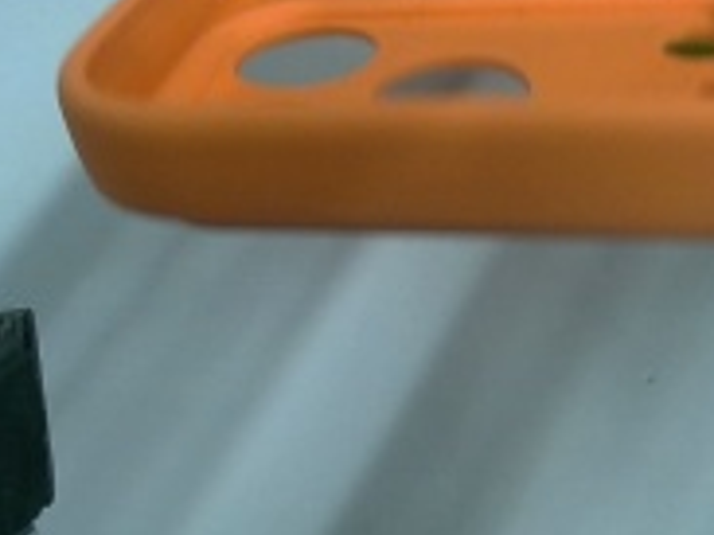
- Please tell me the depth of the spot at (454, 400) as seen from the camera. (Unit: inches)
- Around 7.4in
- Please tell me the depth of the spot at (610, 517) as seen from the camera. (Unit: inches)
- Around 7.1in
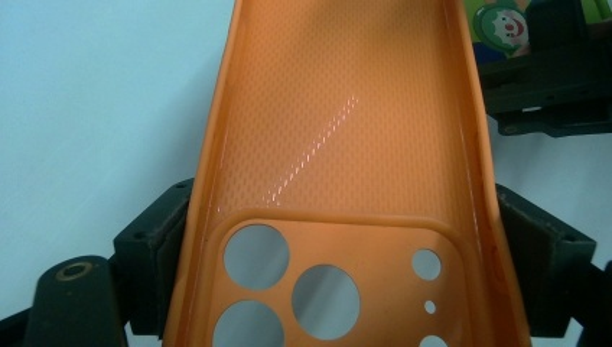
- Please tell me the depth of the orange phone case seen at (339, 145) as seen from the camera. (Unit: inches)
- Around 3.6in
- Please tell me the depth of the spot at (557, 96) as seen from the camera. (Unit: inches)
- Around 4.6in
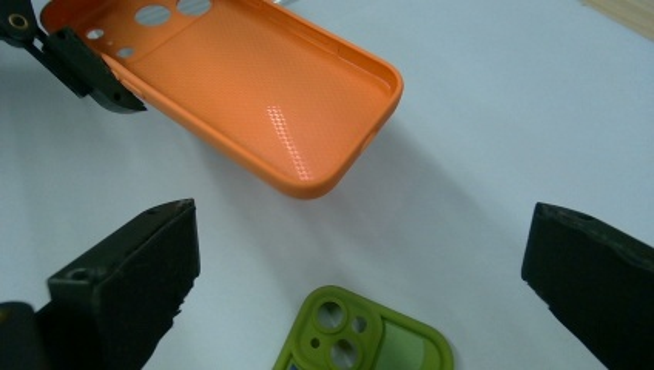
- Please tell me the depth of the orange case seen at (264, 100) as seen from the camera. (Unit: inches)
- Around 6.0in
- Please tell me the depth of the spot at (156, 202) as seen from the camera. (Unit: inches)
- Around 8.3in
